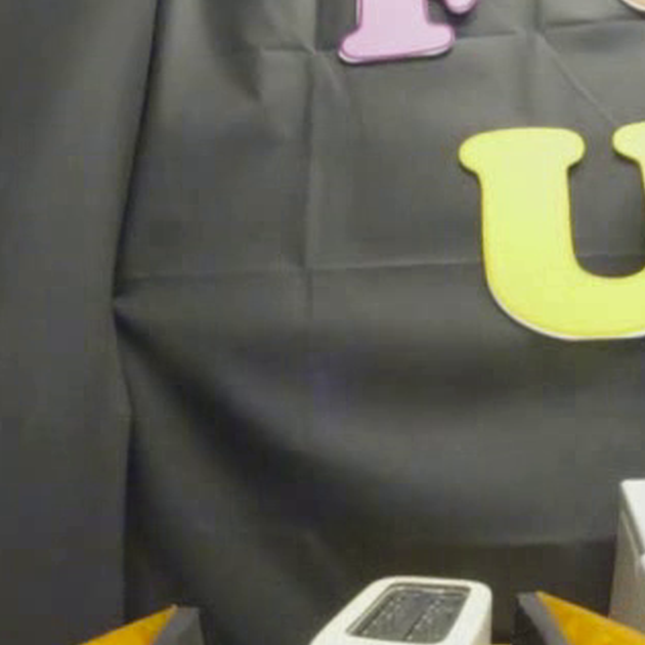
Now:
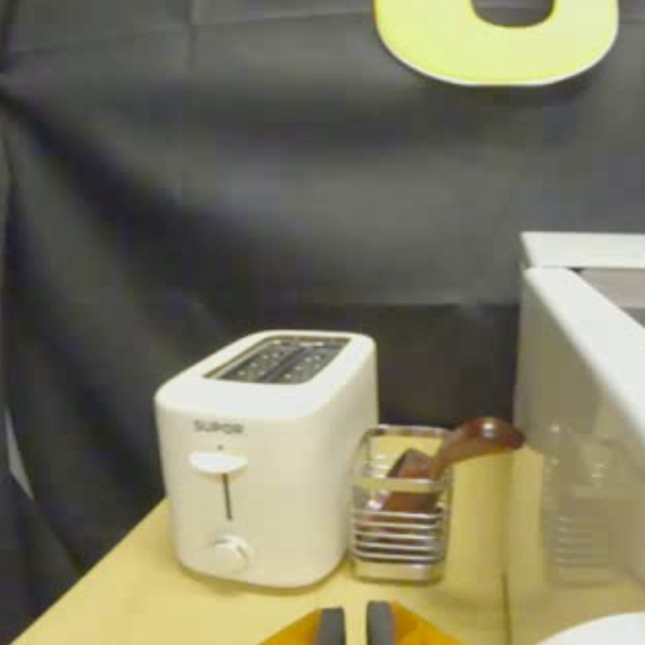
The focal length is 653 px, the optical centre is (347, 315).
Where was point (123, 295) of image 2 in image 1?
[241, 527]
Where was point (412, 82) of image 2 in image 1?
[520, 335]
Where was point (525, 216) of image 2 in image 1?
[622, 461]
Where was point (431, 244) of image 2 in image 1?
[535, 488]
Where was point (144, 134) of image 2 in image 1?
[264, 374]
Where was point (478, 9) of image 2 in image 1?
[580, 258]
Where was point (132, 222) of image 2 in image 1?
[250, 456]
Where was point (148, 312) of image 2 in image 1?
[265, 543]
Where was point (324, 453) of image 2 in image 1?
out of view
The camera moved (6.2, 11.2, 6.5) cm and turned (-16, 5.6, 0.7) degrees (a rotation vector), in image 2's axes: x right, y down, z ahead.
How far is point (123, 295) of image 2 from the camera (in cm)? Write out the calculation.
Same point in image 1: (241, 527)
Lens distortion: too large to triangulate
Depth: about 82.2 cm
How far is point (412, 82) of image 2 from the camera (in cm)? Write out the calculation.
Same point in image 1: (520, 335)
Lens distortion: too large to triangulate
Depth: about 72.4 cm
